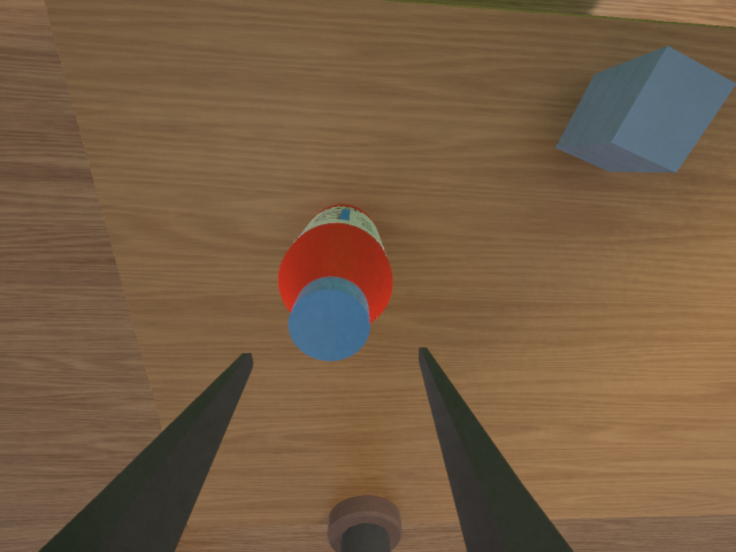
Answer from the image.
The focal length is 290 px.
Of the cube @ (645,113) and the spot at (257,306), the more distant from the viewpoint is the spot at (257,306).
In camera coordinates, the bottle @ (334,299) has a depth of 102 millimeters.
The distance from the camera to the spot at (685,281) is 259 millimeters.
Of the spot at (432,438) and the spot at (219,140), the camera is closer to the spot at (219,140).
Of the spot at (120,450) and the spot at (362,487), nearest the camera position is the spot at (362,487).
